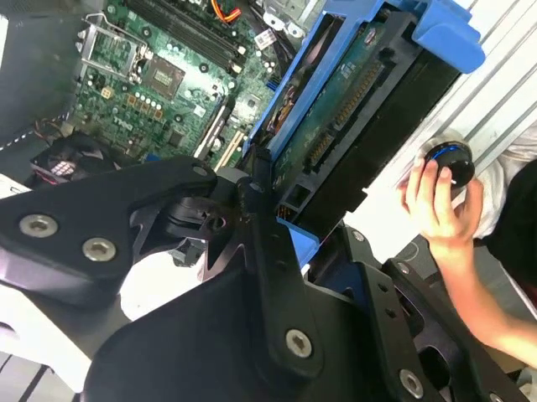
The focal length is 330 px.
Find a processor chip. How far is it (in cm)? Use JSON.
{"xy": [163, 77], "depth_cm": 40.8}
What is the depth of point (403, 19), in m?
0.09
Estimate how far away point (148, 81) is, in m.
0.41
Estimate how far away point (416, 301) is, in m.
0.11
